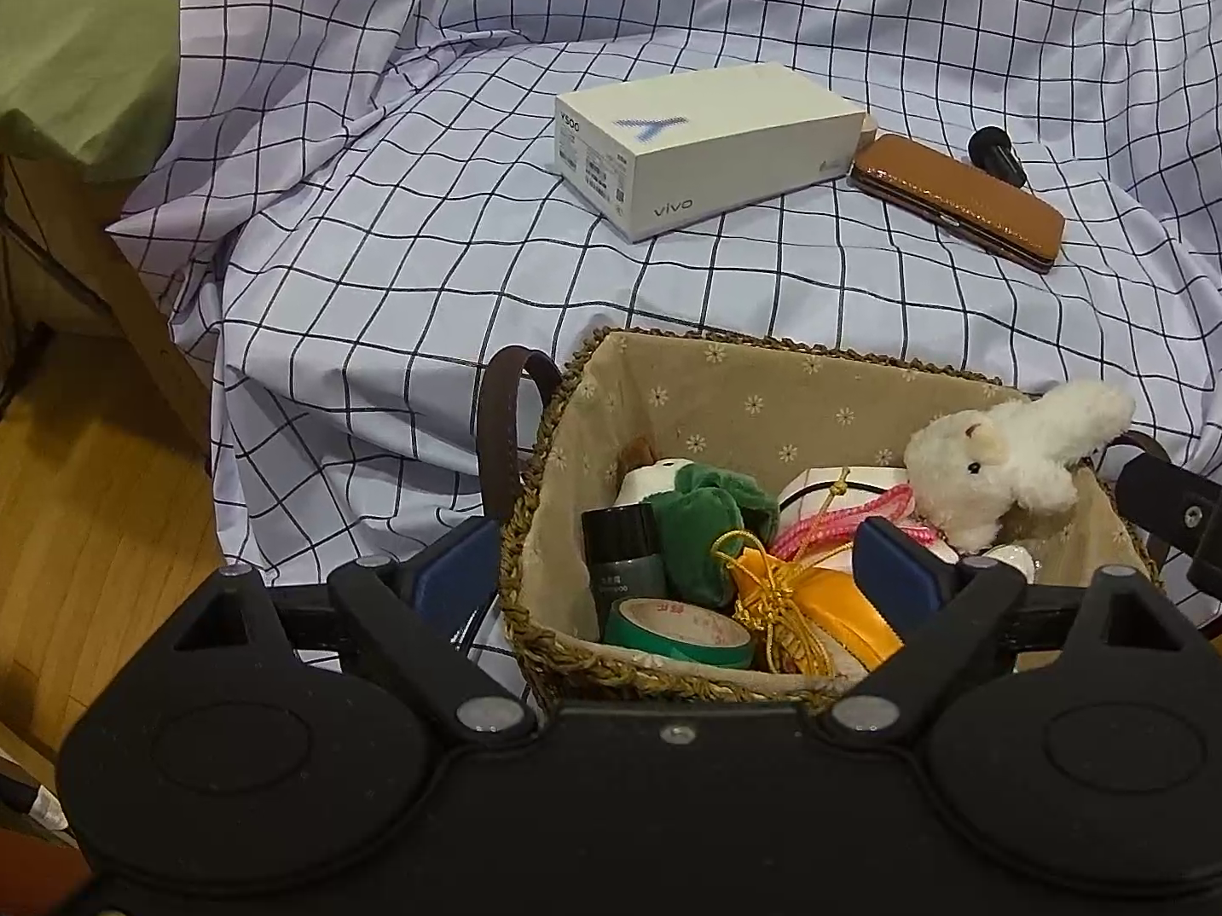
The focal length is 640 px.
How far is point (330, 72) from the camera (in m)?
0.391
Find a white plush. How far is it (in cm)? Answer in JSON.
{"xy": [975, 466], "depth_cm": 24.4}
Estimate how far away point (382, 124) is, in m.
0.403
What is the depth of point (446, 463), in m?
0.304
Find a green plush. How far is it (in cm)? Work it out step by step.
Position in the image: (709, 501)
Opposite edges: (668, 582), (738, 474)
Size in pixels = sqrt((738 - 668)**2 + (582 - 474)**2) = 129 px
Real size ~ 5.1 cm
Distance = focal length * real size / size in pixels = 640 * 5.1 / 129 = 25.3 cm
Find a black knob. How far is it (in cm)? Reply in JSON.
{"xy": [989, 147], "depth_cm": 44.0}
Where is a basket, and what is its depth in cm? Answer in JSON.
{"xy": [767, 408], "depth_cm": 30.3}
